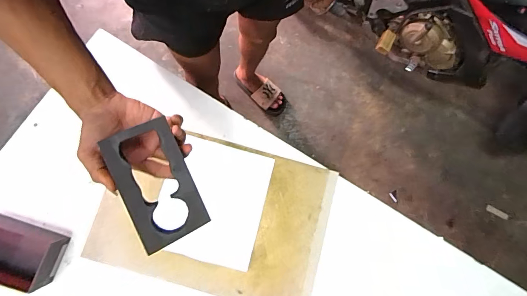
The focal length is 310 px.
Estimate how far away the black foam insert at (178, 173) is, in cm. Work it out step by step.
Endpoints: (125, 129), (178, 240)
Physical size ~ 15.0 cm
Size in the image = sqrt((178 - 125)**2 + (240 - 129)**2) = 123 px
Distance from the camera = focal length * physical size / size in the image = 310 * 15.0 / 123 = 37.8 cm
